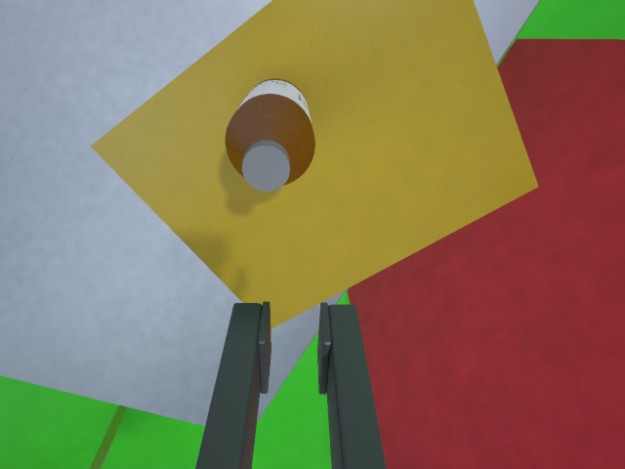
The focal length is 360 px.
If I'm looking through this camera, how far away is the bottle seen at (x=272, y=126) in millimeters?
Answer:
242 mm
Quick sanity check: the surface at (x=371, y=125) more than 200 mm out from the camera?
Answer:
Yep
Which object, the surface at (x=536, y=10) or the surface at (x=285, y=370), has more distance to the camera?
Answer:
The surface at (x=536, y=10)
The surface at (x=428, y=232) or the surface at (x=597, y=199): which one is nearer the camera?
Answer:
The surface at (x=428, y=232)
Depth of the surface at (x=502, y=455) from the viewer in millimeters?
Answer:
551 mm
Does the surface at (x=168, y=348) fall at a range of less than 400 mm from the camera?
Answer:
Nope
